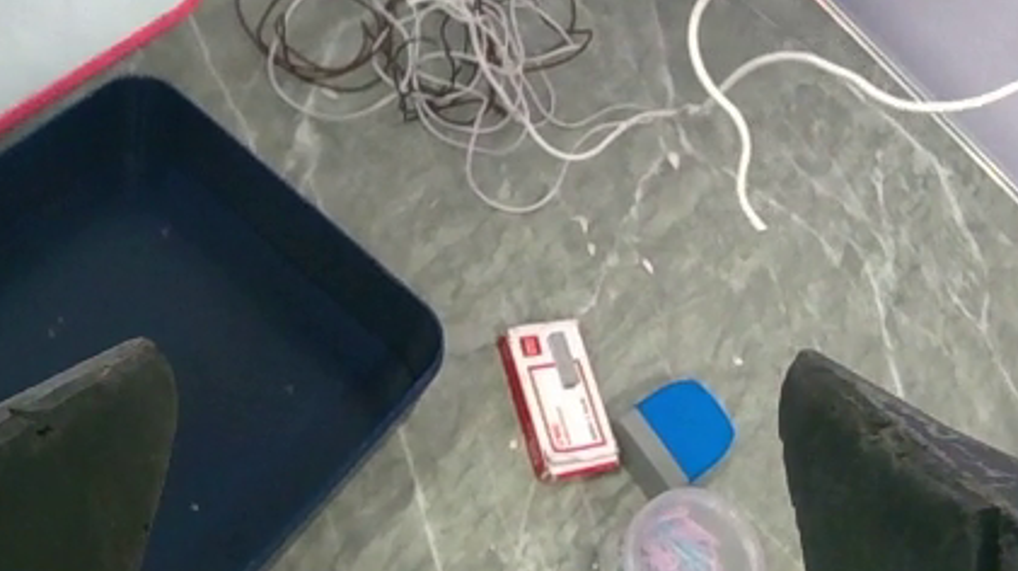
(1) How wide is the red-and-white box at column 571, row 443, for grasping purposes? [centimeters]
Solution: Approx. 3.9cm
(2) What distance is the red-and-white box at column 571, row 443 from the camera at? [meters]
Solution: Approx. 0.467m
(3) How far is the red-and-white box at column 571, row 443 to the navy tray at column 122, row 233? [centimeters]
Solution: Approx. 22.1cm
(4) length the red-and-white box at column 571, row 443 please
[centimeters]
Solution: Approx. 7.2cm
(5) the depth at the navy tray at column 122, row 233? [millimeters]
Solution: Approx. 463mm
